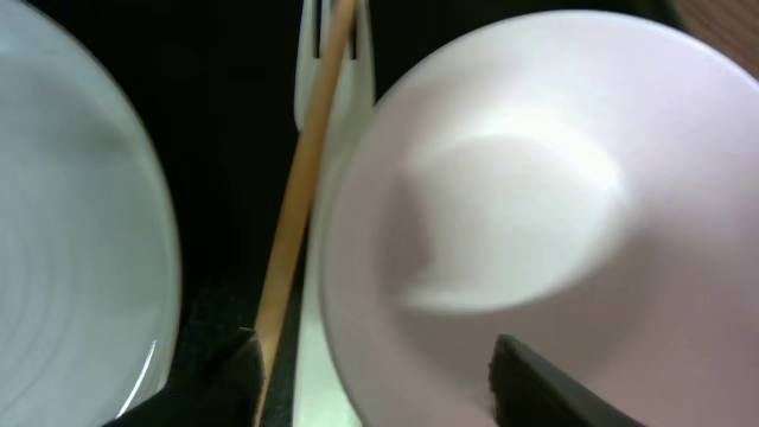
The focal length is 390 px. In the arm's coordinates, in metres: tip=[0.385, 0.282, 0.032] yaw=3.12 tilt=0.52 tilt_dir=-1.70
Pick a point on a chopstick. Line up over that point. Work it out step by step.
Chopstick: at (306, 159)
Going straight down, the gripper lands at: (375, 353)
Gap right in the image ≈ -0.020 m
Gap up in the image ≈ 0.053 m
Image right, in the arm's axes = (cos(yaw), sin(yaw)) = (cos(3.12), sin(3.12)) = (-1.000, 0.022)
Image up, in the arm's axes = (-sin(yaw), cos(yaw)) = (-0.022, -1.000)
Move = gap right * image right + gap up * image up = -0.020 * (-1.000, 0.022) + 0.053 * (-0.022, -1.000) = (0.019, -0.053) m
Target = tip + move = (0.385, 0.282) + (0.019, -0.053) = (0.404, 0.229) m
Distance to move = sqrt(0.019^2 + (-0.053)^2) = 0.056 m
Already lined up (within 0.02 m)? 0.056 >= 0.02, so no
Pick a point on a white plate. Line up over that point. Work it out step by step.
White plate: at (547, 212)
Going straight down, the gripper lands at: (375, 353)
Gap right in the image ≈ 0.059 m
Gap up in the image ≈ 0.037 m
Image right, in the arm's axes = (cos(yaw), sin(yaw)) = (cos(3.12), sin(3.12)) = (-1.000, 0.022)
Image up, in the arm's axes = (-sin(yaw), cos(yaw)) = (-0.022, -1.000)
Move = gap right * image right + gap up * image up = 0.059 * (-1.000, 0.022) + 0.037 * (-0.022, -1.000) = (-0.060, -0.036) m
Target = tip + move = (0.385, 0.282) + (-0.060, -0.036) = (0.325, 0.246) m
Distance to move = sqrt((-0.060)^2 + (-0.036)^2) = 0.070 m
Already lined up (within 0.02 m)? 0.070 >= 0.02, so no
